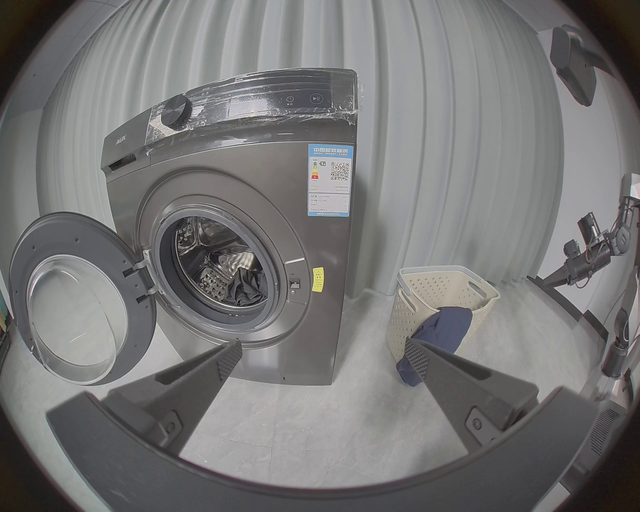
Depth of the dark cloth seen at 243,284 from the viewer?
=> Close to 19.6 inches.
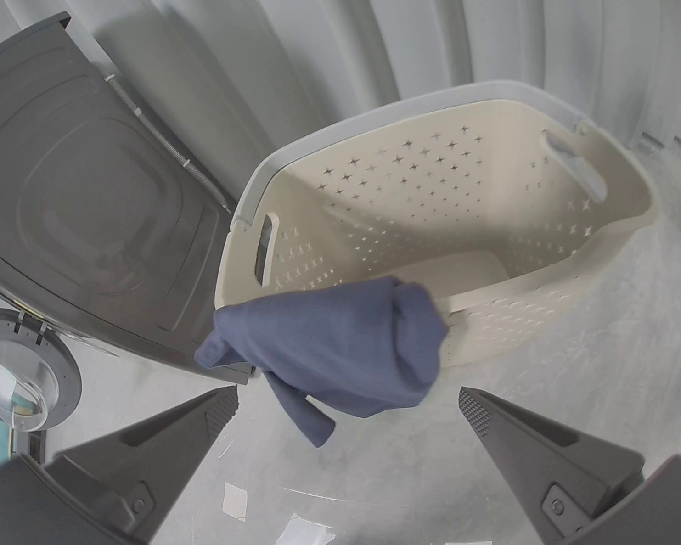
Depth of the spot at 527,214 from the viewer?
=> Close to 11.6 inches.
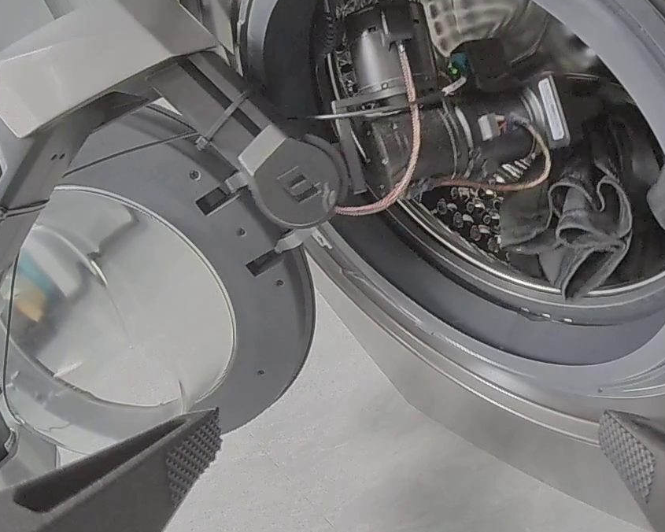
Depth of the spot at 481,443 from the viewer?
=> Close to 20.9 inches.
